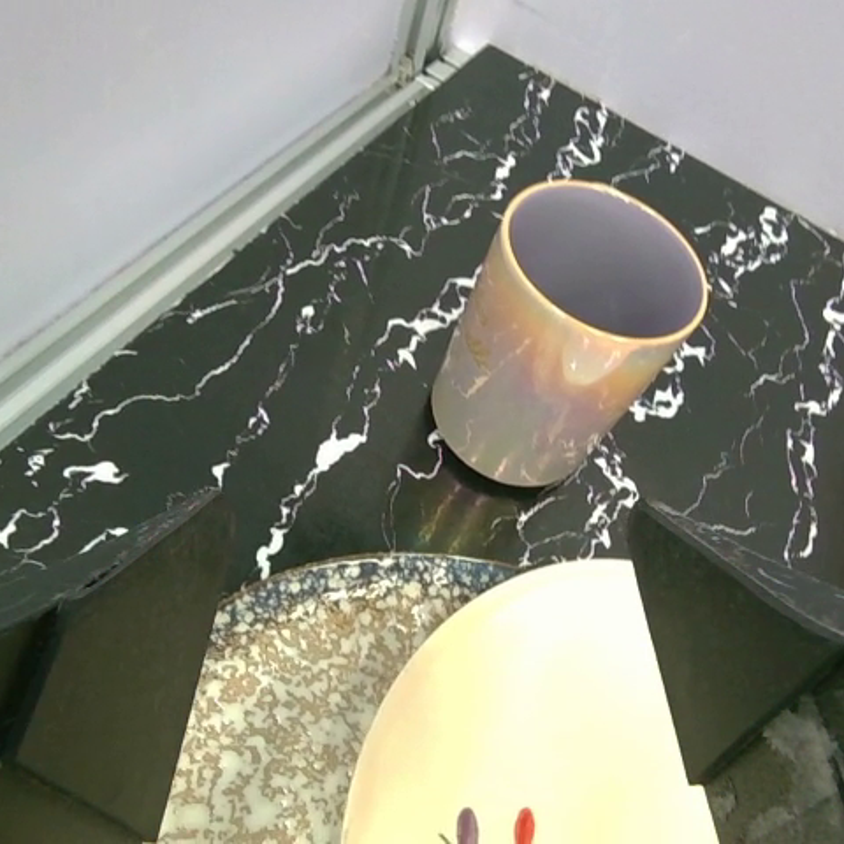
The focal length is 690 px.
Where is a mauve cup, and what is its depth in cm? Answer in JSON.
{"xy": [589, 294], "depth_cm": 31.6}
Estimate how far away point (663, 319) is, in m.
0.282
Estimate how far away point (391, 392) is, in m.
0.347
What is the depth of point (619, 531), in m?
0.337
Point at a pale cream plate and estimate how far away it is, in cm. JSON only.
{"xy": [528, 704], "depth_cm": 25.7}
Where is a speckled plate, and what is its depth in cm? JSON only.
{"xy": [308, 649], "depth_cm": 25.8}
